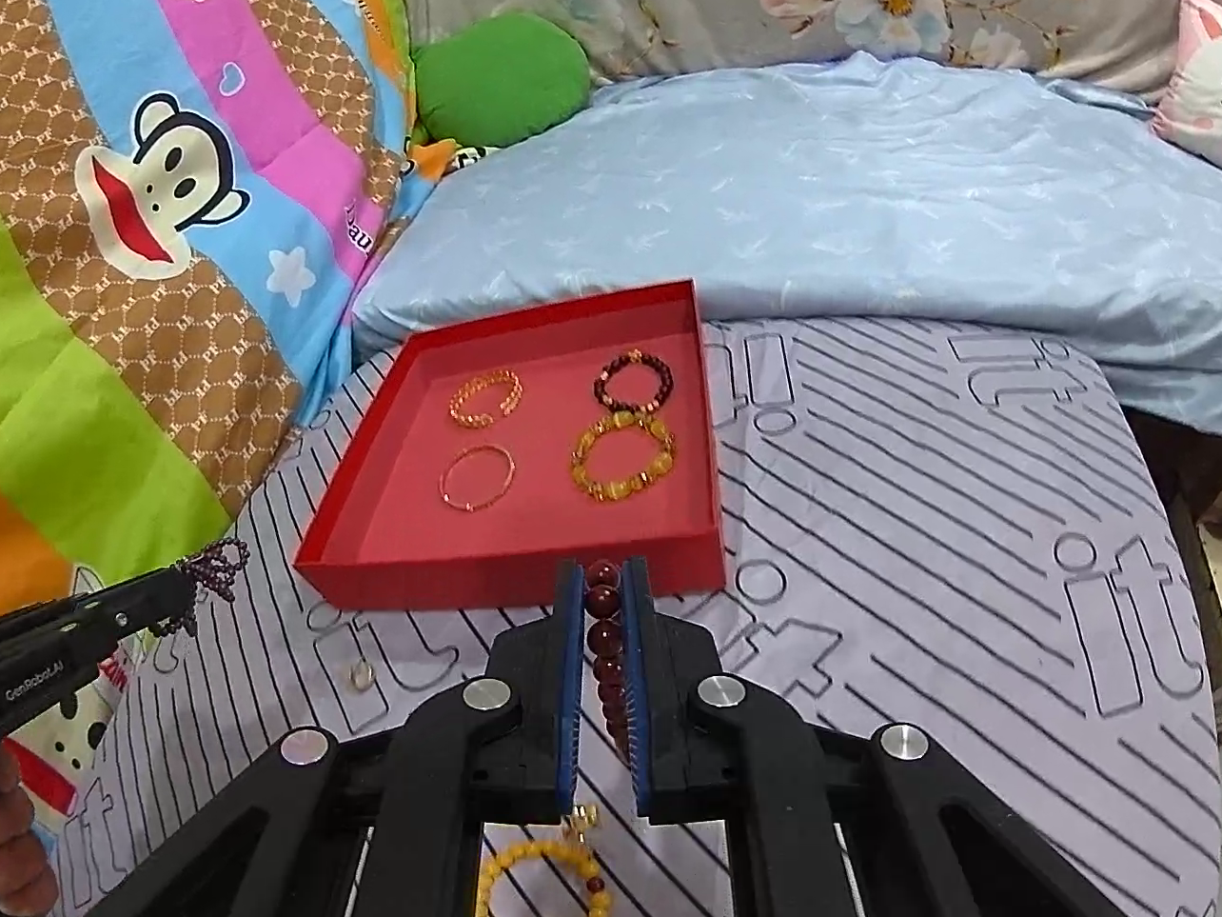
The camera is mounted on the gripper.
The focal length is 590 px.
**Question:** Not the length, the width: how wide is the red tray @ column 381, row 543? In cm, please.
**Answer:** Roughly 24.6 cm.

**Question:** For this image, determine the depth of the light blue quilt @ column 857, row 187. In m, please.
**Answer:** 0.518 m.

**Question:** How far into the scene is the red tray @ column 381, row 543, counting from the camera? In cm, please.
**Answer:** The camera is 36.9 cm from the red tray @ column 381, row 543.

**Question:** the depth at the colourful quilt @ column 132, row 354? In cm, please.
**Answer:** Somewhere near 37.6 cm.

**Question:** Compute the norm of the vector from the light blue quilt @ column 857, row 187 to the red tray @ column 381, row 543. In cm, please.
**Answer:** Best guess: 53.6 cm.

